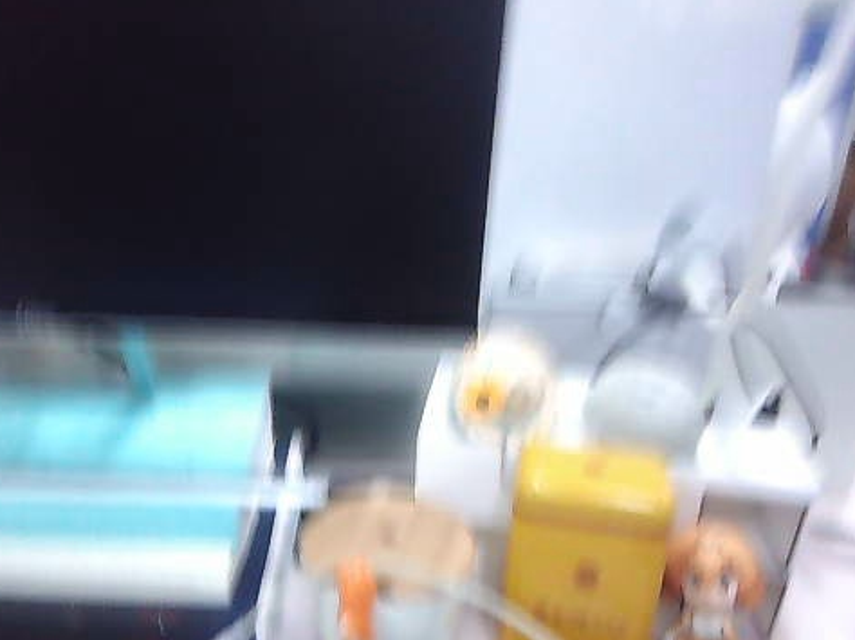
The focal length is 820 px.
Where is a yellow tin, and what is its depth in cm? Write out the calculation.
Location: (590, 507)
Opposite edges: (507, 550), (661, 576)
Span in the image = sqrt((661 - 507)**2 + (576 - 550)**2) = 156 px
Actual span ~ 8.4 cm
Distance = focal length * actual span / span in the image = 820 * 8.4 / 156 = 44.2 cm
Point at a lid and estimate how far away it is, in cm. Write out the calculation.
Location: (623, 485)
Opposite edges: (517, 475), (672, 498)
Span in the image = sqrt((672 - 517)**2 + (498 - 475)**2) = 157 px
Actual span ~ 8.3 cm
Distance = focal length * actual span / span in the image = 820 * 8.3 / 157 = 43.4 cm
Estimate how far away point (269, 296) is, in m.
0.49
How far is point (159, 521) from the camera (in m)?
0.48
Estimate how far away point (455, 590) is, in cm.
46.3
